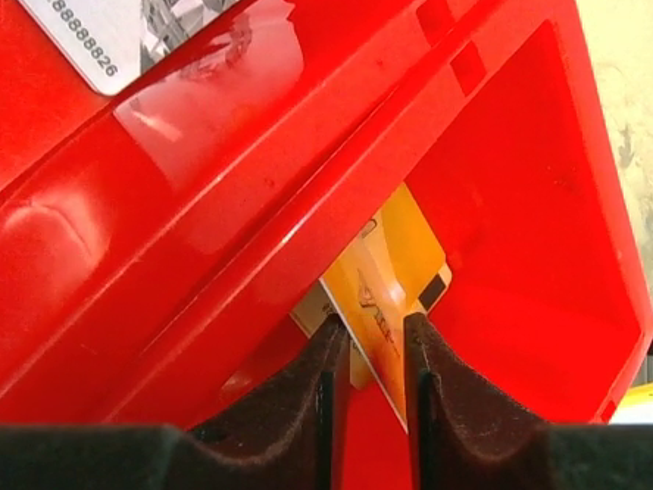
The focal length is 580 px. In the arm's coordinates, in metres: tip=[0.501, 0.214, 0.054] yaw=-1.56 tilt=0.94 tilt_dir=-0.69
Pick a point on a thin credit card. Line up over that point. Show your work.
Thin credit card: pixel (365, 292)
Going straight down, the gripper lands at: (375, 323)
Offset right in the picture ≈ -0.003 m
Offset up in the picture ≈ 0.009 m
Picture right, in the arm's axes = (cos(yaw), sin(yaw)) = (cos(-1.56), sin(-1.56)) = (0.011, -1.000)
Picture up, in the arm's axes = (-sin(yaw), cos(yaw)) = (1.000, 0.011)
Move = offset right × picture right + offset up × picture up = -0.003 × (0.011, -1.000) + 0.009 × (1.000, 0.011) = (0.009, 0.003) m
Goal = tip + move = (0.501, 0.214) + (0.009, 0.003) = (0.510, 0.217) m
Distance to move = √(0.009² + 0.003²) = 0.009 m
Lined up before the move (within 0.02 m)? 0.009 < 0.02, so yes
